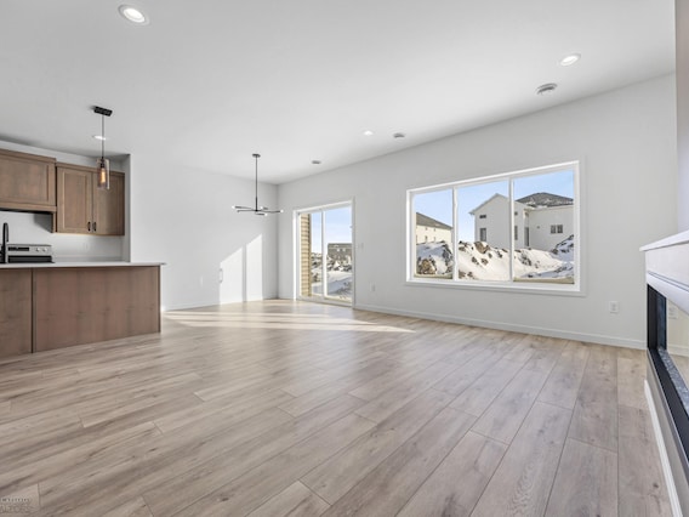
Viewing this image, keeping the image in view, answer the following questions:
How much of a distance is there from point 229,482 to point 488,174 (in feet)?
14.3

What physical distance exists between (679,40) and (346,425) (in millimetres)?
3273

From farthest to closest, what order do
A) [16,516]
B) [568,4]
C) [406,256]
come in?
[406,256]
[568,4]
[16,516]

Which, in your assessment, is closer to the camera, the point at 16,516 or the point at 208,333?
the point at 16,516

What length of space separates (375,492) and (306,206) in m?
6.16

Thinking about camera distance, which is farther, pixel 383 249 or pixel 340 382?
pixel 383 249

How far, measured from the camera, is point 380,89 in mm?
3343

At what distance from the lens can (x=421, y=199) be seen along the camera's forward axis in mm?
5175

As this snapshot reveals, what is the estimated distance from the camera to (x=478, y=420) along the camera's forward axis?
1.86 m

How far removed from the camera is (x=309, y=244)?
24.2 feet

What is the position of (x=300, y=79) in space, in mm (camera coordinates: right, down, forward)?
(-449, -1829, 3153)

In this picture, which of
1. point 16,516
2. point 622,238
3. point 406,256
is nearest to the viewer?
point 16,516

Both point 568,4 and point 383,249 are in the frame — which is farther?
point 383,249

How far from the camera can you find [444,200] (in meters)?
4.89

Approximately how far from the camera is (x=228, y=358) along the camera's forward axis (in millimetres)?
3042

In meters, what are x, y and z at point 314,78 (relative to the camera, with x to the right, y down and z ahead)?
(-0.30, -1.83, 3.13)

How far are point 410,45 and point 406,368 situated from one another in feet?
9.20

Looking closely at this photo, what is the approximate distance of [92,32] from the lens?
2470 millimetres

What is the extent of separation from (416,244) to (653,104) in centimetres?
317

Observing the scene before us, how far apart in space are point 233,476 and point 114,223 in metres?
5.69

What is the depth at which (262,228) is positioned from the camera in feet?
24.3

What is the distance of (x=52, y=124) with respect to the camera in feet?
13.8

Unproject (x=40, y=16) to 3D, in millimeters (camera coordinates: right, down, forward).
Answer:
(-2248, -1792, 2309)
